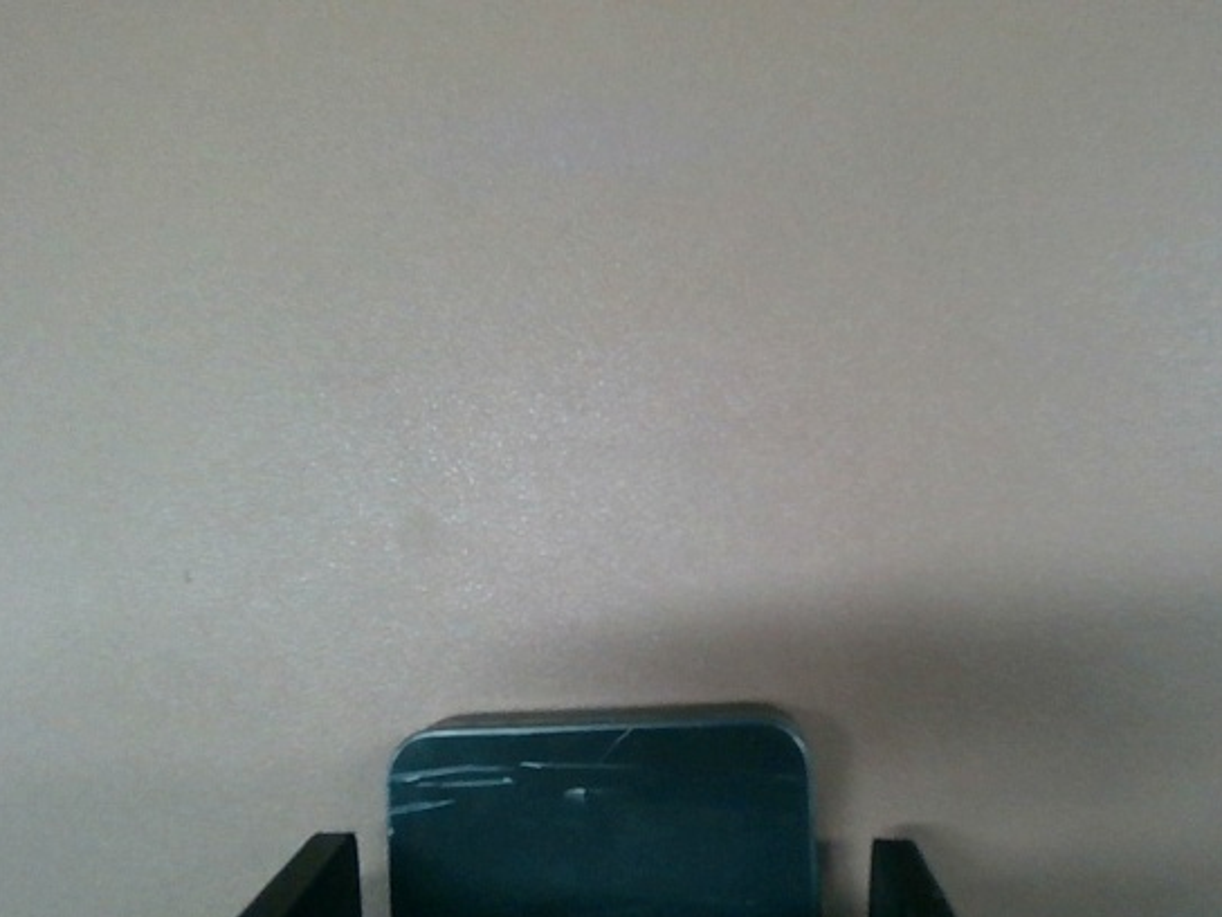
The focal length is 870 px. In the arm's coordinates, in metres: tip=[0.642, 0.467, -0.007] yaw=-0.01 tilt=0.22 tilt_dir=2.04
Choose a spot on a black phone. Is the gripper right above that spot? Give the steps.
Black phone: pixel (603, 841)
Spot straight below the gripper: (622, 859)
Gap right in the image ≈ -0.001 m
Gap up in the image ≈ 0.008 m
Image right, in the arm's axes = (cos(yaw), sin(yaw)) = (cos(-0.01), sin(-0.01)) = (1.000, -0.010)
Image up, in the arm's axes = (-sin(yaw), cos(yaw)) = (0.010, 1.000)
Move = gap right · image right + gap up · image up = -0.001 · (1.000, -0.010) + 0.008 · (0.010, 1.000) = (-0.001, 0.008) m
Goal = tip + move = (0.642, 0.467) + (-0.001, 0.008) = (0.641, 0.475) m
Length of the move = √((-0.001)² + 0.008²) = 0.008 m
Lined up (within 0.02 m)? 0.008 < 0.02, so yes
